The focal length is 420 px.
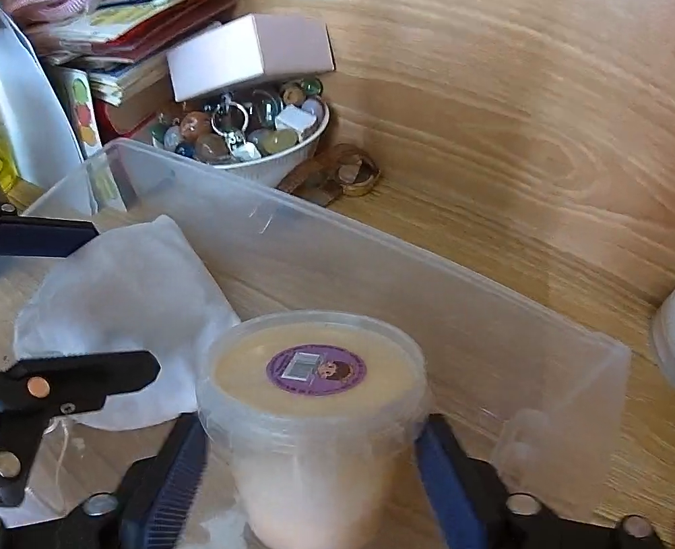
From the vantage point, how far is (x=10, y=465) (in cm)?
7.5

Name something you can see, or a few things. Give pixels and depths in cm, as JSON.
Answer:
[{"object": "lidded beige tub", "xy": [315, 411], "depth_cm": 9.1}]

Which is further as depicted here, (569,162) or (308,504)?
(569,162)

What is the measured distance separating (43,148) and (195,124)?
14.5 cm

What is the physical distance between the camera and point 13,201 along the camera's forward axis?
28.7cm

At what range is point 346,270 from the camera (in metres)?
0.171

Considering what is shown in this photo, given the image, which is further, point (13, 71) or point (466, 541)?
point (13, 71)

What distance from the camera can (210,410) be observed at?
93 millimetres

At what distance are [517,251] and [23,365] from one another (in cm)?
26.6

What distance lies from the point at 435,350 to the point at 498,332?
0.037 metres

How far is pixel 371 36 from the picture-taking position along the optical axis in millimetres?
223

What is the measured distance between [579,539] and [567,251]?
0.746 ft

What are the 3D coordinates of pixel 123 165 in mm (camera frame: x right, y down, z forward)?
(-118, -64, 206)

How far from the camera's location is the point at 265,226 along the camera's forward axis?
0.181 meters

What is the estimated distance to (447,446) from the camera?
90 millimetres

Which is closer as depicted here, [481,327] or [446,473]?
[446,473]

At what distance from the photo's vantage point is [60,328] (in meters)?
0.149

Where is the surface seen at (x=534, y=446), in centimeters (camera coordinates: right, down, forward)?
(8.6, 7.1, 15.3)
